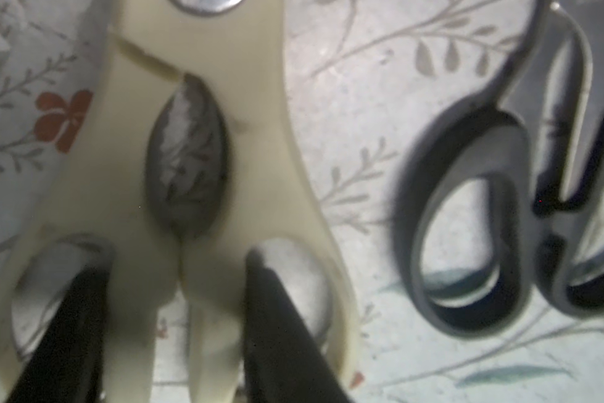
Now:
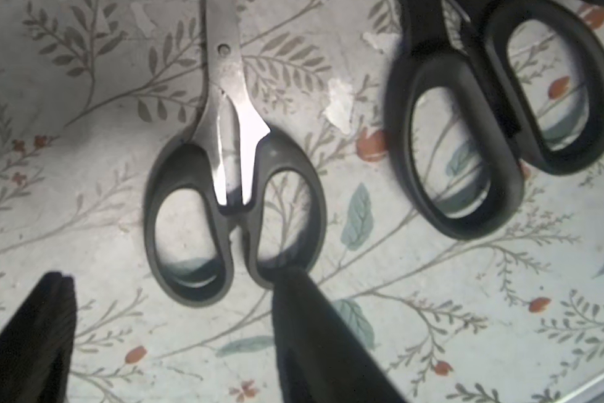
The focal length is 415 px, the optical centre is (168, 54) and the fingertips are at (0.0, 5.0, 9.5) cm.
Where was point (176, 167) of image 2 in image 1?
[476, 148]
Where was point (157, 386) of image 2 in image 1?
out of view
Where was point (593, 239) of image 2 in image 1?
out of view
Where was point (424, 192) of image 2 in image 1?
out of view
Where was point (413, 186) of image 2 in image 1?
out of view
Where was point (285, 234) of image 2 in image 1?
[593, 238]
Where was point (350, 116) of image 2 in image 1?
out of view
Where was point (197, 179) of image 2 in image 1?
[508, 166]
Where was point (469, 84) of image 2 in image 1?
out of view
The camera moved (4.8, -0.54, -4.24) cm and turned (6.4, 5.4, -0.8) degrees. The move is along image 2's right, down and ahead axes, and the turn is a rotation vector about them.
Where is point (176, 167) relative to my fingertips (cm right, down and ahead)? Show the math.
Same point in image 1: (476, 148)
Lens distortion: small
Corrected for the turn = (476, 148) rotated by (-6.4, -5.4, 0.8) degrees = (426, 195)
Parallax in x = 426 - 176 = 250 px
Pixels from centre = 426 - 168 = 258 px
Depth = (focal length * move right - pixels from centre * move ahead) / parallax = (415 * 4.8 - 258 * (-4.24)) / 250 = (1992 - (-1093.92)) / 250 = 3085.92 / 250 = 12.3 cm
Right of the camera ≈ 0.3 cm
Down from the camera ≈ 3.1 cm
Offset = (right, down, depth) - fingertips = (0.3, 3.1, 12.3) - (0.0, 5.0, 9.5) = (0.3, -1.9, 2.8) cm
If I closed now, would that point be between the fingertips? no
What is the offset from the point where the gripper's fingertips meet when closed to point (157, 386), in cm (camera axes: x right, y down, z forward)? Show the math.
Same point in image 1: out of view, so can't triangulate
Estimated depth ≈ 14.9 cm
Right of the camera ≈ -0.4 cm
Down from the camera ≈ 11.2 cm
Offset = (right, down, depth) - fingertips = (-0.4, 11.2, 14.9) - (0.0, 5.0, 9.5) = (-0.4, 6.2, 5.4) cm
If I closed now, would that point be between the fingertips? no
